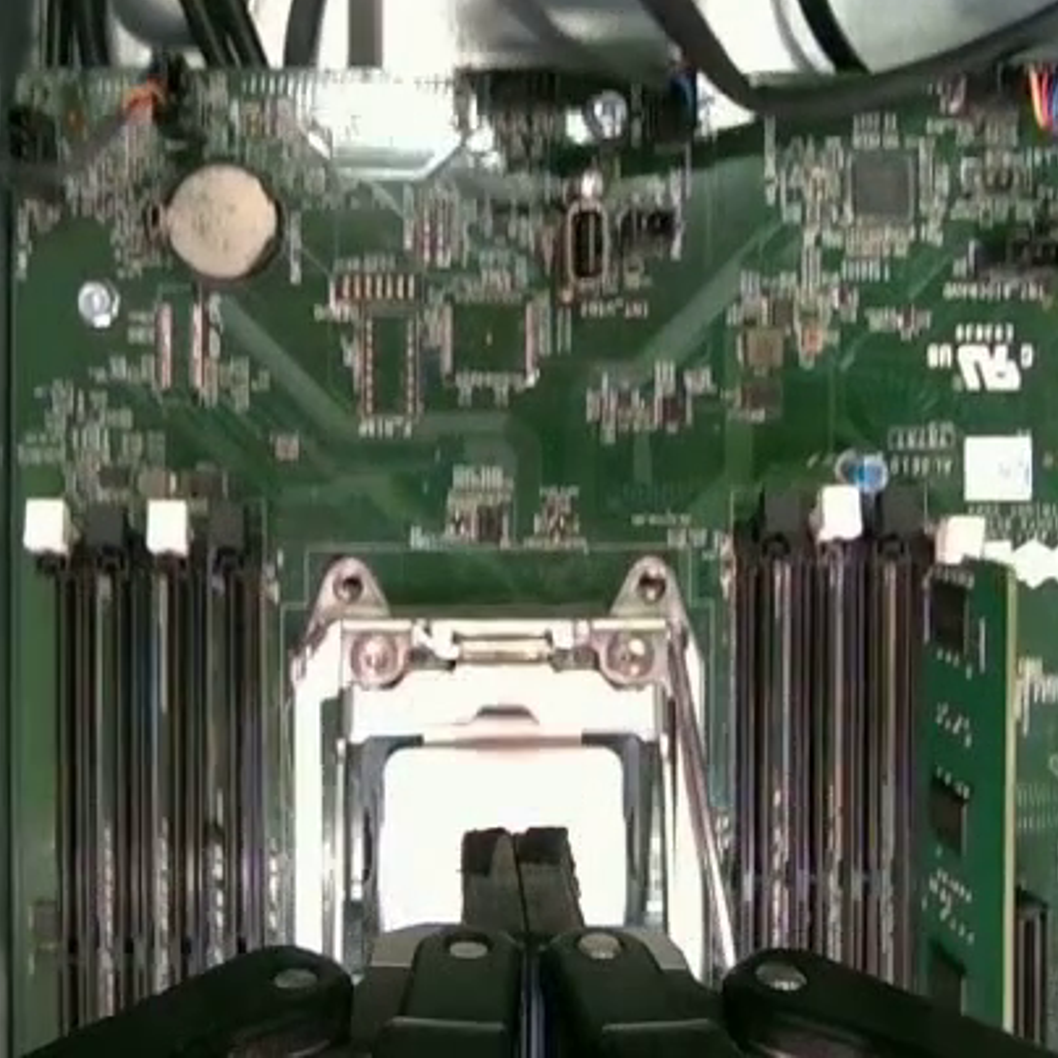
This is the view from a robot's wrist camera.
### Pulling the chip at column 883, row 174 to centre it in the picture: is the leading edge its left or right side?
A) left
B) right
A) left

### Turned upside down by a half turn, would the image show the green motherboard at column 923, row 378 in its left half?
A) no
B) yes
B) yes

### Splitting the image down the middle, would the left piece hold less or more of the green motherboard at column 923, row 378 than the right piece?
A) less
B) more
A) less

